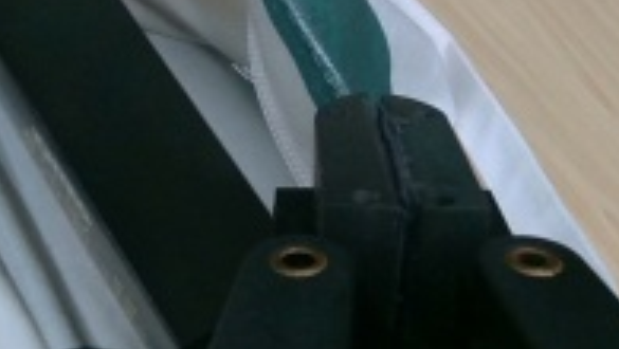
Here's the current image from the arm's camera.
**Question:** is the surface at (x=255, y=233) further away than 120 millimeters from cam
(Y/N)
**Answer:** Y

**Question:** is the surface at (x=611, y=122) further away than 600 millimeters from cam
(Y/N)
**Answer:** N

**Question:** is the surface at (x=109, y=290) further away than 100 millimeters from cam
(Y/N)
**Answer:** Y

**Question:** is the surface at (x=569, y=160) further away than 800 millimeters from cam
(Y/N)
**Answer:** N

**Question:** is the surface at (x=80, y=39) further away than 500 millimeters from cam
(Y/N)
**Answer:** N

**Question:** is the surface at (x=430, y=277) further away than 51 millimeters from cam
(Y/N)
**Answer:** Y

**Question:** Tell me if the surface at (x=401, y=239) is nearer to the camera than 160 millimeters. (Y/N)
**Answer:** Y

